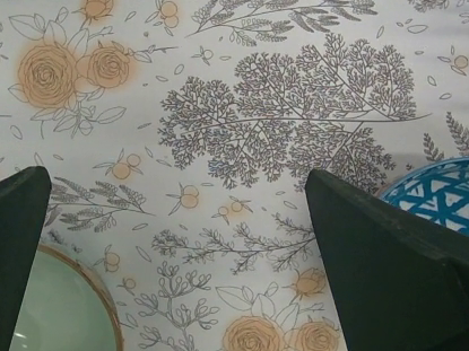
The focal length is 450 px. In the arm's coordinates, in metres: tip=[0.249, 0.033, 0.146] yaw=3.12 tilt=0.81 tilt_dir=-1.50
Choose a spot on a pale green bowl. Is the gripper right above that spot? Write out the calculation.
Pale green bowl: pixel (66, 348)
Where the gripper would land: (199, 138)
Gap right in the picture ≈ -0.080 m
Gap up in the picture ≈ -0.127 m
Picture right, in the arm's axes = (cos(yaw), sin(yaw)) = (cos(3.12), sin(3.12)) = (-1.000, 0.022)
Picture up, in the arm's axes = (-sin(yaw), cos(yaw)) = (-0.022, -1.000)
Move = gap right * picture right + gap up * picture up = -0.080 * (-1.000, 0.022) + (-0.127) * (-0.022, -1.000) = (0.083, 0.125) m
New position = tip + move = (0.249, 0.033) + (0.083, 0.125) = (0.332, 0.158) m
Length of the move = sqrt(0.083^2 + 0.125^2) = 0.150 m
Lined up (within 0.02 m)? 0.150 >= 0.02, so no
